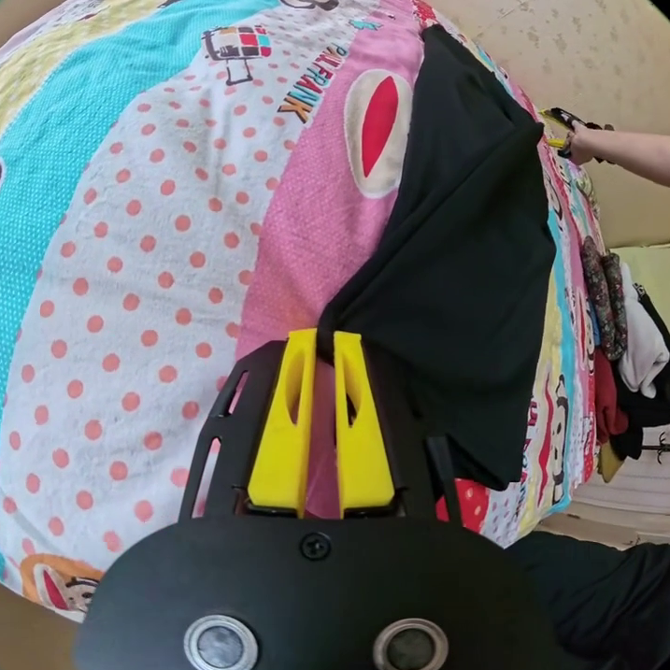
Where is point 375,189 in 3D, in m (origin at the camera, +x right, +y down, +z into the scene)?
(0.033, -0.118, 0.195)

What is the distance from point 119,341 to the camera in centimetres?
10.0

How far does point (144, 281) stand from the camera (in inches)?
4.34

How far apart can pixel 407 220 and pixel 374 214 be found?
2.7 centimetres

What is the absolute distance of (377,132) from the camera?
0.20 m

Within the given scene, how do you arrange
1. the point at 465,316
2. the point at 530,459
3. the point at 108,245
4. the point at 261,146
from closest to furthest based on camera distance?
the point at 108,245
the point at 261,146
the point at 465,316
the point at 530,459

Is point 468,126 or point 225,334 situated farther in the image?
point 468,126

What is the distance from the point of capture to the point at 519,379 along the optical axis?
0.22m

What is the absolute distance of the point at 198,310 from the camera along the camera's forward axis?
0.12 meters

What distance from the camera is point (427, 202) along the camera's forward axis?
189mm

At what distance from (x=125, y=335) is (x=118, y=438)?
1.94 inches

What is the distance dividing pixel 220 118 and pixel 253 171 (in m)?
0.05

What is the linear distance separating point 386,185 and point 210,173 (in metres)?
0.14

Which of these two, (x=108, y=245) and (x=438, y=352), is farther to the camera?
(x=438, y=352)

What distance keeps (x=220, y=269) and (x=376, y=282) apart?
0.316 ft

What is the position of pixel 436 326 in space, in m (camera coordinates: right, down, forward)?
(0.076, -0.006, 0.188)

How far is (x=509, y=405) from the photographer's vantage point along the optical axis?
216 millimetres

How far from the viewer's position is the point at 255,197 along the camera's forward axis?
0.14 m

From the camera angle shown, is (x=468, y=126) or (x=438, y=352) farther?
(x=468, y=126)

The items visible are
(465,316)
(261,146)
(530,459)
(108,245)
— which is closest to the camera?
(108,245)

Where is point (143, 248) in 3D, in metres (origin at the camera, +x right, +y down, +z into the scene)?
(-0.099, -0.045, 0.111)

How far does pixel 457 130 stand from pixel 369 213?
195 millimetres

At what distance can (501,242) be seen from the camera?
0.773ft
